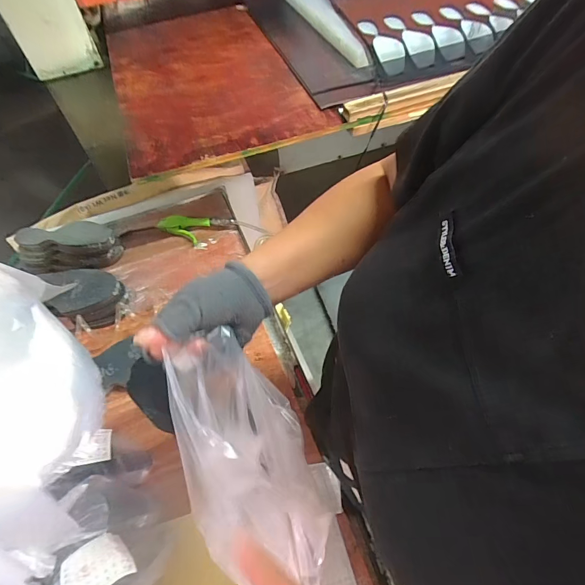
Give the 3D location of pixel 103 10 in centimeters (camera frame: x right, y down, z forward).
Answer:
(-54.1, -80.6, 105.0)

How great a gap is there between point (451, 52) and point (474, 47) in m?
0.056

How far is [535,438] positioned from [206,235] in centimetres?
80.1

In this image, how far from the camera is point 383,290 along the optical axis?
25.2 cm

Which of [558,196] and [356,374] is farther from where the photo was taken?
[356,374]

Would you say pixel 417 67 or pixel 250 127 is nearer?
pixel 250 127

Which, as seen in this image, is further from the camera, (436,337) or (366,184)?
(366,184)

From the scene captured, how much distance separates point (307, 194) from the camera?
5.205ft

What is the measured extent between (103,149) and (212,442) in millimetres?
1213

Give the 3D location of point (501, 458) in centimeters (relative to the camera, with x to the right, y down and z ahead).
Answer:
(9.9, 7.9, 17.5)

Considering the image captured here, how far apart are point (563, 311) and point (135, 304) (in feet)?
2.479

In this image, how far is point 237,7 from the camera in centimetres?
102.0

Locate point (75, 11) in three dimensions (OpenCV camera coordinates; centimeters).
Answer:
(-52.3, -67.6, 88.3)

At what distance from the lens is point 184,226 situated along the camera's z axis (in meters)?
0.874

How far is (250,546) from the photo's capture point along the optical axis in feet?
0.865

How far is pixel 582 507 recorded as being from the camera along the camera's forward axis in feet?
0.495

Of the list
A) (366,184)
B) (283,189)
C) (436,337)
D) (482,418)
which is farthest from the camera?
(283,189)

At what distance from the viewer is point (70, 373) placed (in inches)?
11.47

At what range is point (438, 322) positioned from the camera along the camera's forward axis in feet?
0.693

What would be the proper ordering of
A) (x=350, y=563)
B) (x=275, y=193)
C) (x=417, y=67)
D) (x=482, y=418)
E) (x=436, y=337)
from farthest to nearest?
(x=275, y=193), (x=417, y=67), (x=350, y=563), (x=436, y=337), (x=482, y=418)

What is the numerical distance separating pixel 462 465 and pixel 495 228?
0.123 meters

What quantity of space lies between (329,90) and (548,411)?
30.04 inches

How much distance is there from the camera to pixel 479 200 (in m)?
0.202
